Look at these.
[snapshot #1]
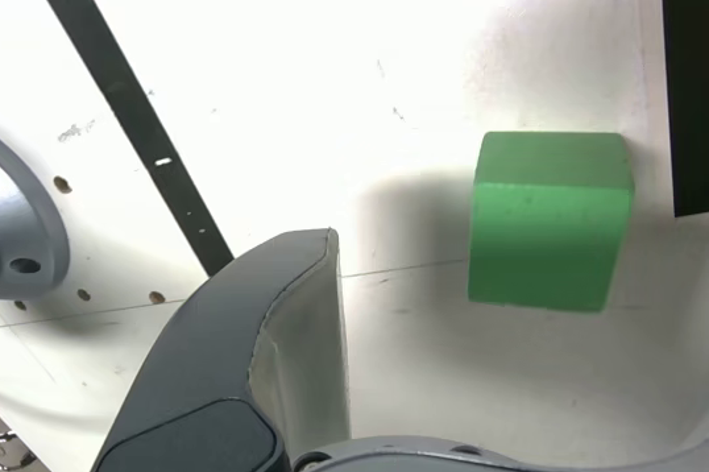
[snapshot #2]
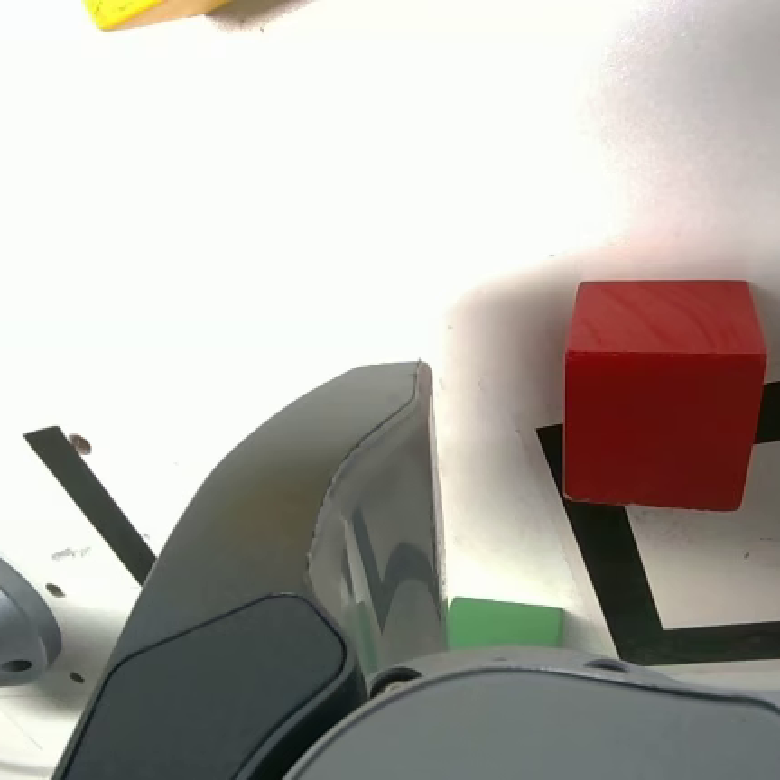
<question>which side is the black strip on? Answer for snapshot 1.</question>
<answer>Left.</answer>
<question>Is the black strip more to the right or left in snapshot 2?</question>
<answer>Left.</answer>
